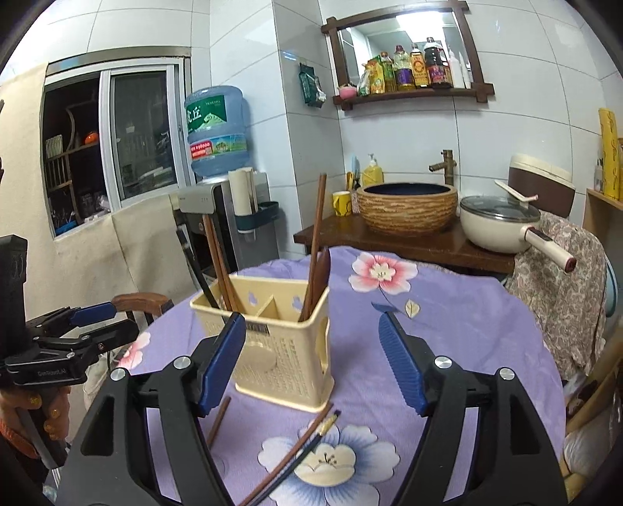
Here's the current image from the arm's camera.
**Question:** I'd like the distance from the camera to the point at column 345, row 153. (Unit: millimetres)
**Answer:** 1173 millimetres.

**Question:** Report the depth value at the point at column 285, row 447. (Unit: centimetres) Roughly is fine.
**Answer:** 21 centimetres.

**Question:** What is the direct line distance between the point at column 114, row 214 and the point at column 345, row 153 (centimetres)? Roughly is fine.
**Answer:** 115 centimetres.

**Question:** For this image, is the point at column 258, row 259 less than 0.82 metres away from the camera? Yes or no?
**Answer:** No.

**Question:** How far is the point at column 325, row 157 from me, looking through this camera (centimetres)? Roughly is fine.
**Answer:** 106 centimetres.

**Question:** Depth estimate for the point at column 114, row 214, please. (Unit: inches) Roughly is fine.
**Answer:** 30 inches.

